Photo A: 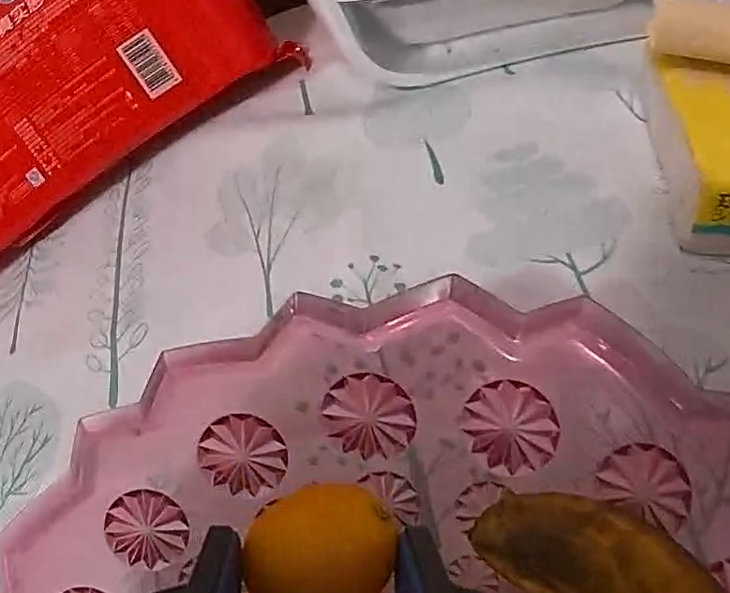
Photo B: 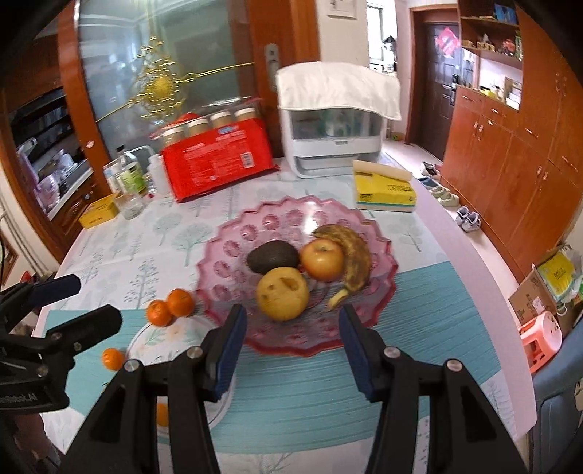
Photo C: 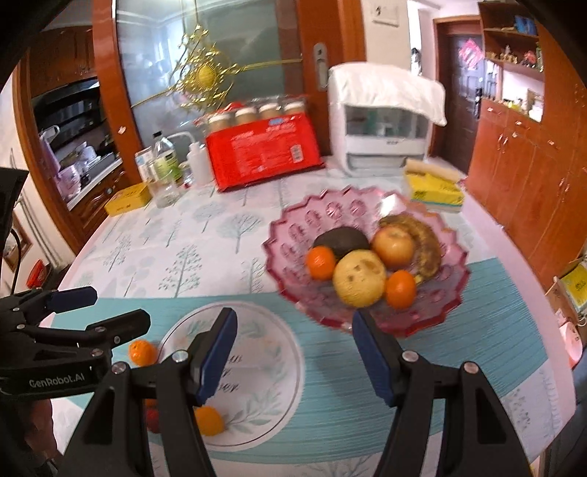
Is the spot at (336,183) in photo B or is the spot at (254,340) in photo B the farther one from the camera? spot at (336,183) in photo B
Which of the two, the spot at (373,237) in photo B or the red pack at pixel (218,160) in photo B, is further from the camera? red pack at pixel (218,160) in photo B
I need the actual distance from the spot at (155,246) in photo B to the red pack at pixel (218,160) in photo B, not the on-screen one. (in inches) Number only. 10.4
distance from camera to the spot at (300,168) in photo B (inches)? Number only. 21.5
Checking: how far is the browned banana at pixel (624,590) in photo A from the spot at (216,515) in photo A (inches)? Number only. 5.1
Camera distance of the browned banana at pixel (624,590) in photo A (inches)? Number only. 4.3
